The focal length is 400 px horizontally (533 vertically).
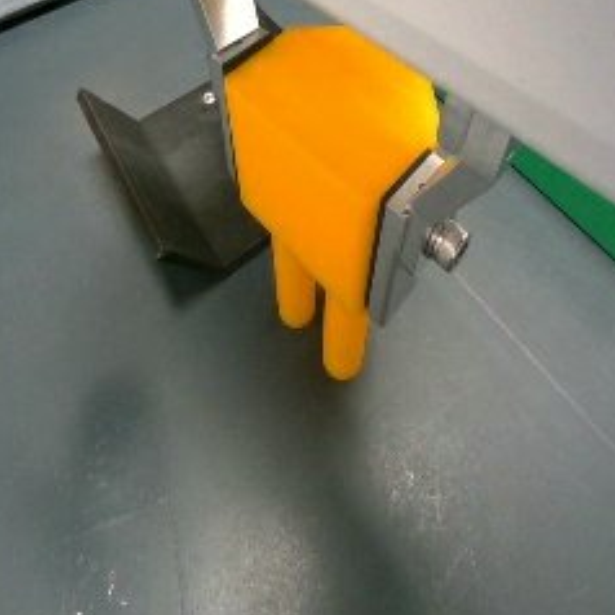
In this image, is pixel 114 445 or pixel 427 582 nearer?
pixel 427 582

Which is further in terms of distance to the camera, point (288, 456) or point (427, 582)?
point (288, 456)

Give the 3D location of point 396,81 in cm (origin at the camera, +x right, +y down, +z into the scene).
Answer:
(3.0, -5.7, 13.6)

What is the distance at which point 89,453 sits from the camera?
0.179m

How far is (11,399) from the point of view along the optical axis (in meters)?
0.190

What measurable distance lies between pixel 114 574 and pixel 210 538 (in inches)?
1.53

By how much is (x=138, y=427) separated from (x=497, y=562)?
0.158m

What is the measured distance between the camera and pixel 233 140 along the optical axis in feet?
0.497

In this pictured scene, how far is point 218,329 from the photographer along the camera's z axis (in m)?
0.205

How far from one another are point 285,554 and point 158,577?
5.1cm

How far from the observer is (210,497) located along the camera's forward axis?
17.1 centimetres

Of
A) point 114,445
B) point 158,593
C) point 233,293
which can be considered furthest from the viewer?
point 233,293

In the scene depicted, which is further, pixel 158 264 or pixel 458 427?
pixel 158 264

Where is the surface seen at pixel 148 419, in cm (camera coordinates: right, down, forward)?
(-7.4, 3.9, 18.5)

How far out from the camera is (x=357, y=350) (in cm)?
17.5

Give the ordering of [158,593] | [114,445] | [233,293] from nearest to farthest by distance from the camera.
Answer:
[158,593] < [114,445] < [233,293]

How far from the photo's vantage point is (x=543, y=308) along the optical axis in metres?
0.208

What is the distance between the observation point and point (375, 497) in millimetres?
170

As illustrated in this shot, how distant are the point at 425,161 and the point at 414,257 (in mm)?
21

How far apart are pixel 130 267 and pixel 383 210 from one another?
6.36 inches

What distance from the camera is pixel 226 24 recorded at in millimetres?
141

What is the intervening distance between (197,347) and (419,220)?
128 millimetres

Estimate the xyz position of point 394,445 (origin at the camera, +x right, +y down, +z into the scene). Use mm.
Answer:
(38, 46, 179)
